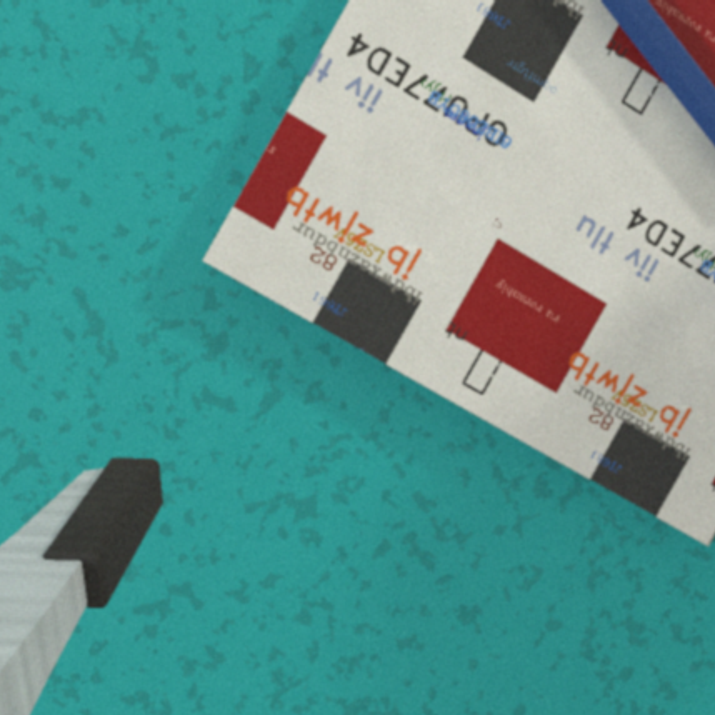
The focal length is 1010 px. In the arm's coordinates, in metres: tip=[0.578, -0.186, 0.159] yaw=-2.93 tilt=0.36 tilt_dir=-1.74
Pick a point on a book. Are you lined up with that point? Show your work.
Book: at (600, 214)
Going straight down, the gripper lands at: (395, 404)
Offset right in the image: about 0.048 m
Offset up in the image: about 0.049 m
Image right, in the arm's axes = (cos(yaw), sin(yaw)) = (cos(-2.93), sin(-2.93)) = (-0.978, -0.210)
Image up, in the arm's axes = (-sin(yaw), cos(yaw)) = (0.210, -0.978)
Move = offset right * image right + offset up * image up = 0.048 * (-0.978, -0.210) + 0.049 * (0.210, -0.978) = (-0.037, -0.058) m
New position = tip + move = (0.578, -0.186) + (-0.037, -0.058) = (0.541, -0.244) m
Distance to move = sqrt((-0.037)^2 + (-0.058)^2) = 0.069 m
Lined up (within 0.02 m)? 0.069 >= 0.02, so no
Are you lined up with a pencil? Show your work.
Pencil: at (707, 107)
Going straight down, the gripper lands at: (395, 404)
Offset right in the image: about 0.071 m
Offset up in the image: about 0.074 m
Image right, in the arm's axes = (cos(yaw), sin(yaw)) = (cos(-2.93), sin(-2.93)) = (-0.978, -0.210)
Image up, in the arm's axes = (-sin(yaw), cos(yaw)) = (0.210, -0.978)
Move = offset right * image right + offset up * image up = 0.071 * (-0.978, -0.210) + 0.074 * (0.210, -0.978) = (-0.054, -0.087) m
New position = tip + move = (0.578, -0.186) + (-0.054, -0.087) = (0.524, -0.273) m
Distance to move = sqrt((-0.054)^2 + (-0.087)^2) = 0.102 m
Lined up (within 0.02 m)? 0.102 >= 0.02, so no
